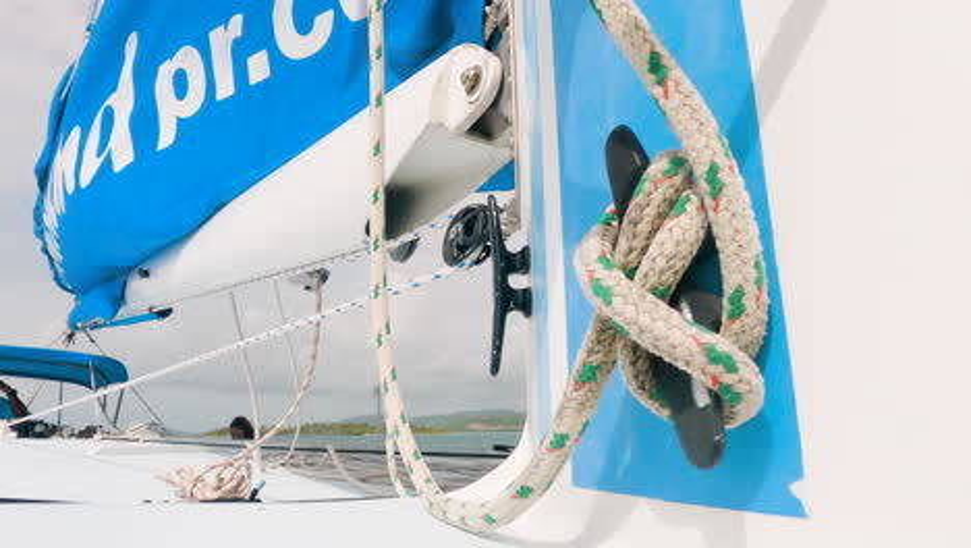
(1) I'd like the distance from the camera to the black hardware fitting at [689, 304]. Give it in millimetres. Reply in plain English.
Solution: The black hardware fitting at [689, 304] sits 456 mm from the camera.
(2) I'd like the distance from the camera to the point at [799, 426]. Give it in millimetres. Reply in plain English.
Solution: The point at [799, 426] sits 445 mm from the camera.
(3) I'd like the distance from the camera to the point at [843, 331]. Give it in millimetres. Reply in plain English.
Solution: The point at [843, 331] sits 429 mm from the camera.
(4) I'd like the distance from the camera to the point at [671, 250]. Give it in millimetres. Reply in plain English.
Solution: The point at [671, 250] sits 443 mm from the camera.
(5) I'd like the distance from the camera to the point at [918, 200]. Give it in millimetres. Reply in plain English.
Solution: The point at [918, 200] sits 404 mm from the camera.
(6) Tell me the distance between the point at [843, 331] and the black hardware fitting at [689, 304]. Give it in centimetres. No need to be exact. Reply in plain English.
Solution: Measured in 3D, the distance from the point at [843, 331] to the black hardware fitting at [689, 304] is 8 cm.
